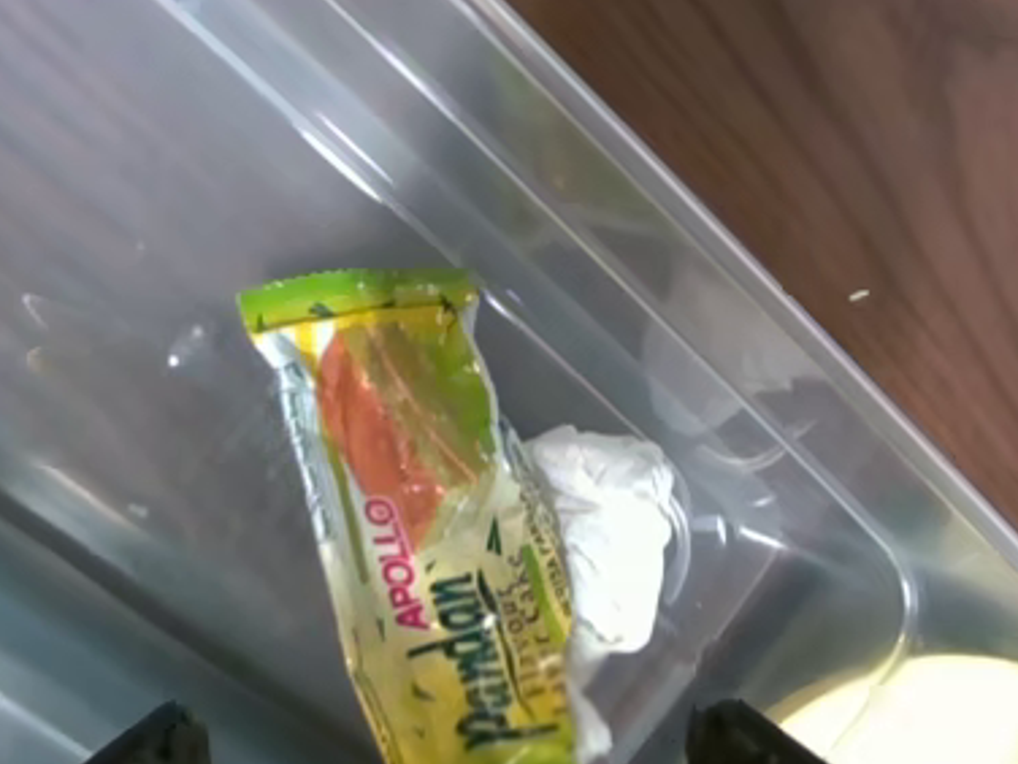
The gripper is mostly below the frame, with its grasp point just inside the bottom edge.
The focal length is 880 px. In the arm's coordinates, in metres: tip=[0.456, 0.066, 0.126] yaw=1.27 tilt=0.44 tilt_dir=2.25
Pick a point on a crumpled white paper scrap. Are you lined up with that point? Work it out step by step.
Crumpled white paper scrap: pixel (613, 535)
Spot straight below the gripper: (317, 543)
Gap right in the image ≈ 0.069 m
Gap up in the image ≈ 0.000 m
Image right, in the arm's axes = (cos(yaw), sin(yaw)) = (cos(1.27), sin(1.27)) = (0.296, 0.955)
Image up, in the arm's axes = (-sin(yaw), cos(yaw)) = (-0.955, 0.296)
Move = gap right · image right + gap up · image up = 0.069 · (0.296, 0.955) + 0.000 · (-0.955, 0.296) = (0.020, 0.066) m
Target = tip + move = (0.456, 0.066) + (0.020, 0.066) = (0.476, 0.132) m
Distance to move = √(0.020² + 0.066²) = 0.069 m
Lined up (within 0.02 m)? 0.069 ≥ 0.02, so no
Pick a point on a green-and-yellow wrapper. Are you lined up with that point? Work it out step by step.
Green-and-yellow wrapper: pixel (423, 559)
Spot straight below the gripper: (317, 543)
Gap right in the image ≈ 0.023 m
Gap up in the image ≈ -0.003 m
Image right, in the arm's axes = (cos(yaw), sin(yaw)) = (cos(1.27), sin(1.27)) = (0.296, 0.955)
Image up, in the arm's axes = (-sin(yaw), cos(yaw)) = (-0.955, 0.296)
Move = gap right · image right + gap up · image up = 0.023 · (0.296, 0.955) + (-0.003) · (-0.955, 0.296) = (0.010, 0.021) m
Target = tip + move = (0.456, 0.066) + (0.010, 0.021) = (0.466, 0.087) m
Distance to move = √(0.010² + 0.021²) = 0.023 m
Lined up (within 0.02 m)? 0.023 ≥ 0.02, so no
